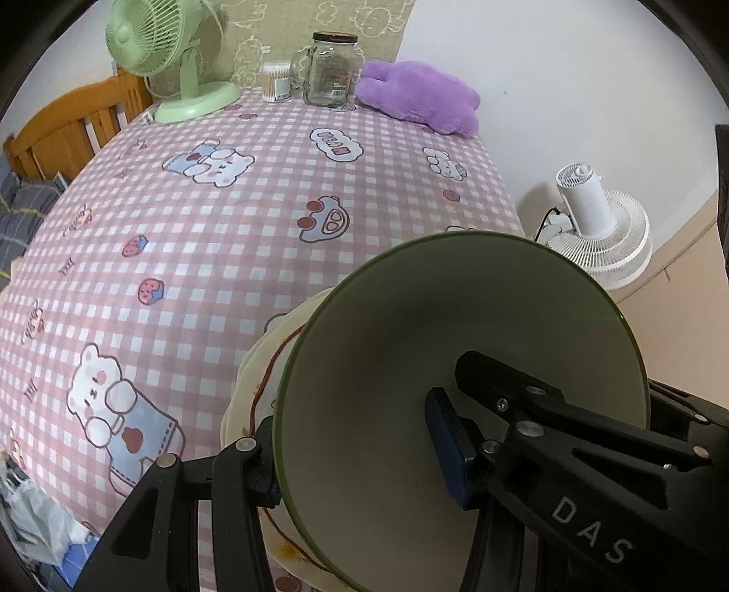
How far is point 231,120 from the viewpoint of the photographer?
312mm

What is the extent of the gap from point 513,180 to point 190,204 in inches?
27.17

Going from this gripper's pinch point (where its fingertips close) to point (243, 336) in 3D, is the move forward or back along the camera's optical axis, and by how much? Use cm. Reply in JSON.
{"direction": "forward", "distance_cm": 5.9}

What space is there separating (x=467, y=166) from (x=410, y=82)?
0.592 feet

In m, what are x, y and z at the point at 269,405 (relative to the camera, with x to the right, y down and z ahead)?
(-0.048, 0.043, 0.127)

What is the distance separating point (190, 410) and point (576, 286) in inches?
8.93

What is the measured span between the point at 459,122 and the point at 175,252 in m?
0.468

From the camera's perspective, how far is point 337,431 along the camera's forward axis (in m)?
0.088

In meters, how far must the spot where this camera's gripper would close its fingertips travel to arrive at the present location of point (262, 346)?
0.065

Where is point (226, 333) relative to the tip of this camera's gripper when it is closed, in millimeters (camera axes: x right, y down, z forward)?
(-104, -24, 57)

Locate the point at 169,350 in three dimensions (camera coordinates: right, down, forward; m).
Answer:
(-0.148, 0.024, 0.171)

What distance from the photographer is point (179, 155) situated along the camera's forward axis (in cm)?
26.2

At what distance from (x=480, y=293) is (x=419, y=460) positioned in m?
0.071

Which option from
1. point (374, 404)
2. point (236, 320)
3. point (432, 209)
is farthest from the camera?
point (432, 209)

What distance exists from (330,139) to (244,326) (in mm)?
283

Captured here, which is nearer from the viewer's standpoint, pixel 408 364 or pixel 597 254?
pixel 408 364

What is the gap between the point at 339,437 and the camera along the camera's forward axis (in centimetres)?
8.8

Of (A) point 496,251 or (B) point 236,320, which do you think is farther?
(B) point 236,320

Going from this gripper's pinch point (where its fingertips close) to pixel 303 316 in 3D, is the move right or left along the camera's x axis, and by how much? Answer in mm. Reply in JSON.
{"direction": "left", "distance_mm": 38}

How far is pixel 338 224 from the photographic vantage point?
0.254 meters

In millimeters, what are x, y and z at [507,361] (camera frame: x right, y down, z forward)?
(61, 19, 110)

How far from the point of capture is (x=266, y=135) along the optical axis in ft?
0.999

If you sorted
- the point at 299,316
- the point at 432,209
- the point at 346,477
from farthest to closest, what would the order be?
the point at 432,209 → the point at 299,316 → the point at 346,477

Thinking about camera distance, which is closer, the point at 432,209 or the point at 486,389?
the point at 486,389

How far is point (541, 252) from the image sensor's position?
84 mm

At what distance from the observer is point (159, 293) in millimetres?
187

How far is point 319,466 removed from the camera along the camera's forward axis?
2.96 inches
